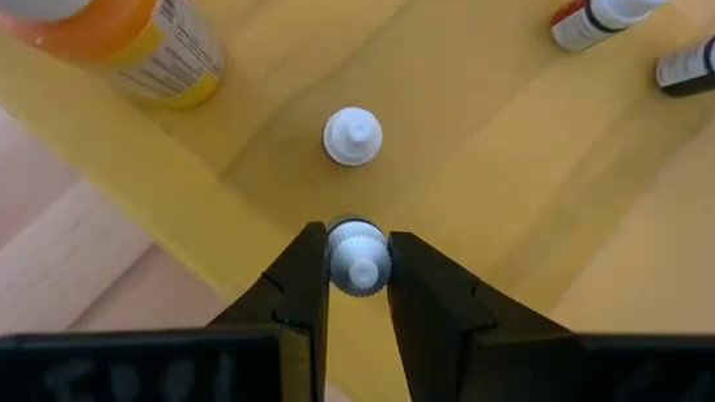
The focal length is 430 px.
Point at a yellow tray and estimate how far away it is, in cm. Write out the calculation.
Pixel: (379, 21)
Endpoints: (22, 122), (706, 122)
Size in pixels = 706 − 22 = 684 px
True size ≈ 26.5 cm
Depth = focal length × true size ÷ size in pixels = 430 × 26.5 ÷ 684 = 16.7 cm
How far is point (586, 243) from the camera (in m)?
0.164
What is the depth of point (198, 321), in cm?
16.0
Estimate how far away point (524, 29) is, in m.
0.165
